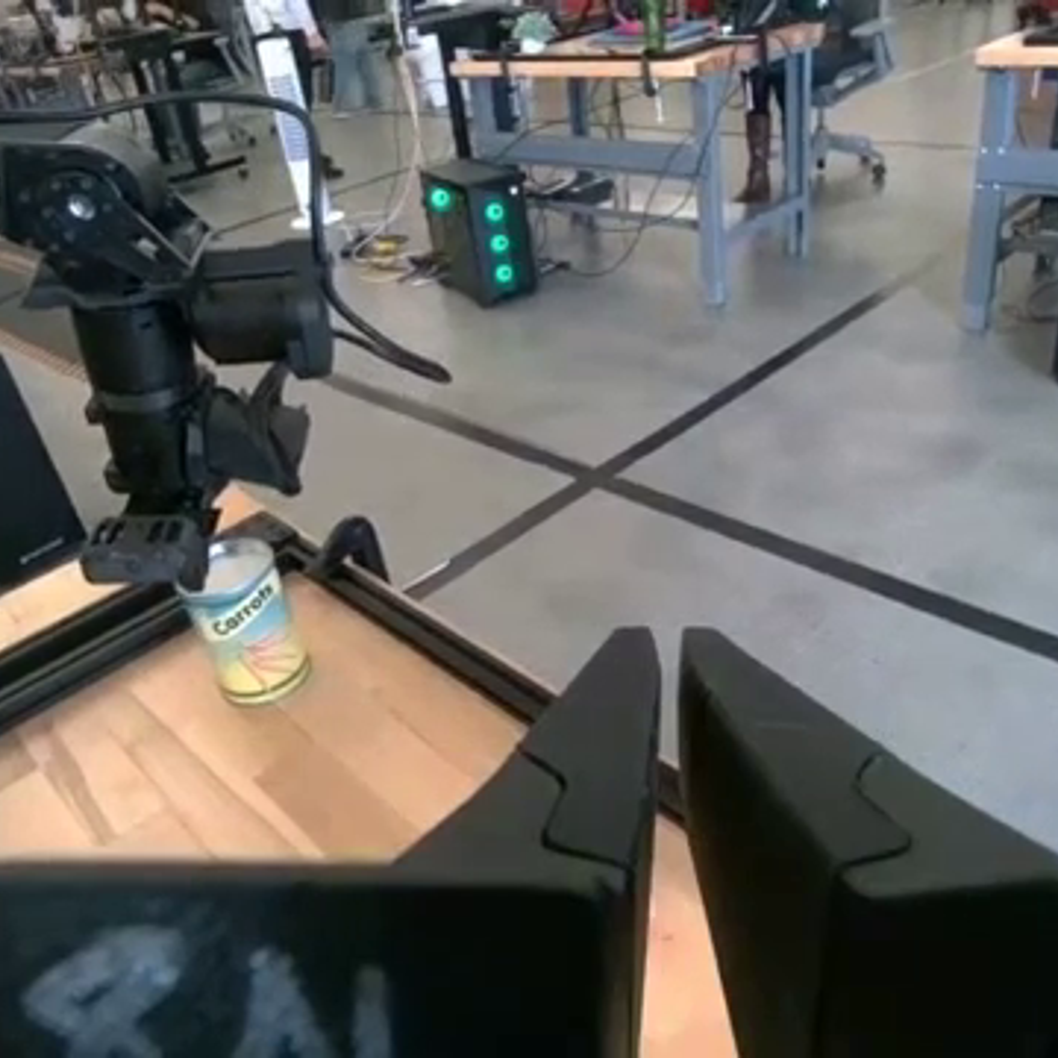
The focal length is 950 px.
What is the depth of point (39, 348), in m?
4.073
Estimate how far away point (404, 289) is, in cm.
433.6
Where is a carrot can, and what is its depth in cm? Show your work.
Position in the image: (242, 636)
Edge pixels: (199, 634), (289, 605)
Span in the image = √((289 - 199)² + (634 - 605)²) = 95 px
Actual span ≈ 6.2 cm
Distance from the camera = focal length · actual span / span in the image = 950 · 6.2 / 95 = 62.0 cm
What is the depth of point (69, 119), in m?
0.485
